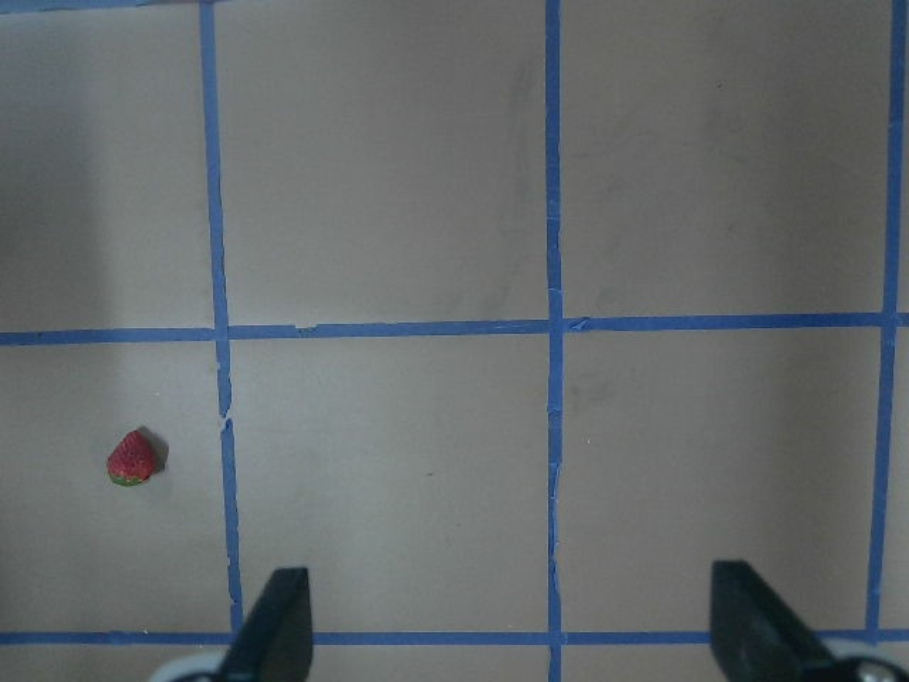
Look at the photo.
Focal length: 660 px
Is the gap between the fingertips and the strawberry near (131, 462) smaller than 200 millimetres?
No.
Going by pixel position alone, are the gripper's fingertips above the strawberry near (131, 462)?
No.
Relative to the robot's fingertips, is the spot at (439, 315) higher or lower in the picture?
Higher.
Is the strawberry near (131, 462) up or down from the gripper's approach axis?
Down.
